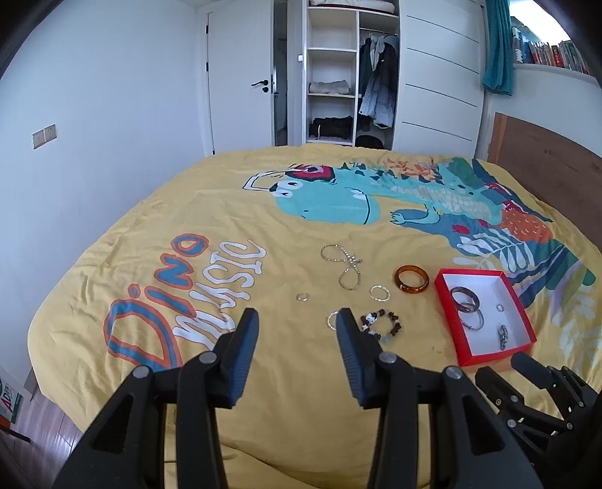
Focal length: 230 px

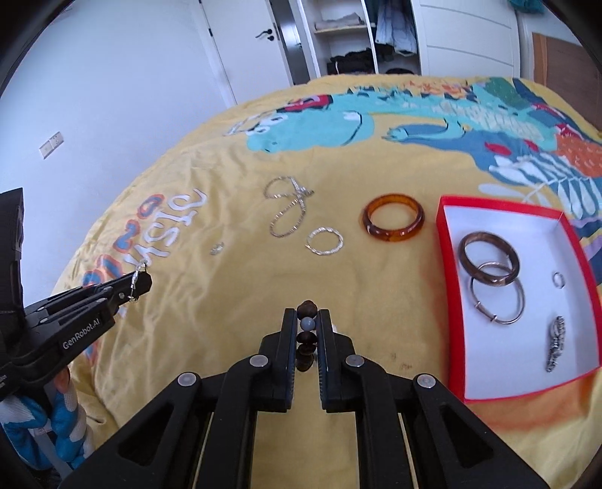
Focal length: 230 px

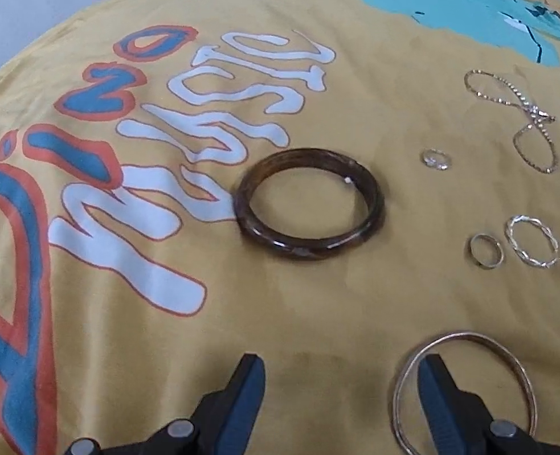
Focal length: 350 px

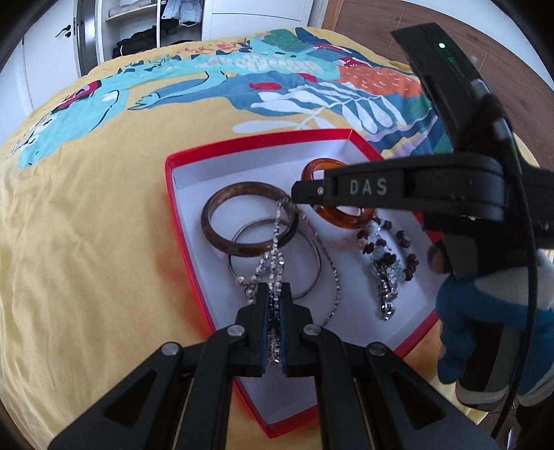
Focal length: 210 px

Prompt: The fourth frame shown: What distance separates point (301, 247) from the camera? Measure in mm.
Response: 167 millimeters.

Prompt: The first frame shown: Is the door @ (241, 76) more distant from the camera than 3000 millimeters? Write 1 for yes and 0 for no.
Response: 0

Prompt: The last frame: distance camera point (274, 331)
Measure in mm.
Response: 98 millimeters.

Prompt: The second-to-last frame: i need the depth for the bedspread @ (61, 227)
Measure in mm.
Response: 167 millimeters.

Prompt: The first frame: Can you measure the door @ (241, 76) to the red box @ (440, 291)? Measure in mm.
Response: 2153 millimeters.

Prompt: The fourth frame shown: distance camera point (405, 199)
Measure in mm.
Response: 57 millimeters.

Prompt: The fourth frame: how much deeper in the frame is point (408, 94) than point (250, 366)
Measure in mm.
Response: 296 millimeters.

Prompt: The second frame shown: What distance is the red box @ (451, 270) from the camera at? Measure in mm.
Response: 177 millimeters.

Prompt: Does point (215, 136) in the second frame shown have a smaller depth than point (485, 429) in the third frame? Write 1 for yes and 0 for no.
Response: 0

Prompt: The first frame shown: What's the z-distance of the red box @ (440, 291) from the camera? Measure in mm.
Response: 393 millimeters.

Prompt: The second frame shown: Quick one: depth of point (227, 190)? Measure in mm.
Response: 387 millimeters.

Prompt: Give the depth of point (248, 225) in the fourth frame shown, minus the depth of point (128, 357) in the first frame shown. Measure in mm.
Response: -104 millimeters.

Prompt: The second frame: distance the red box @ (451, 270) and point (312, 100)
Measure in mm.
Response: 732 millimeters.

